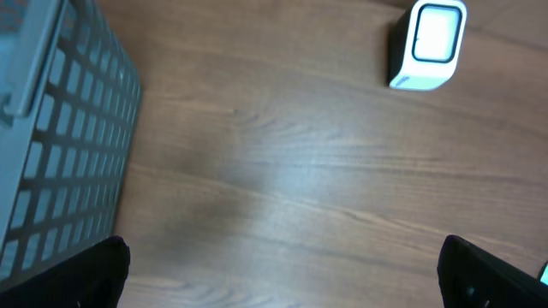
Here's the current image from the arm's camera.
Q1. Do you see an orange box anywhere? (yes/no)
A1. No

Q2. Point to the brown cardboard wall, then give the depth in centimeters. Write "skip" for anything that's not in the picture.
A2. skip

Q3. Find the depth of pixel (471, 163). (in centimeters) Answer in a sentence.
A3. It's 49.2 cm away.

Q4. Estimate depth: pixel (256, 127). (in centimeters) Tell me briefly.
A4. Around 45.9 cm.

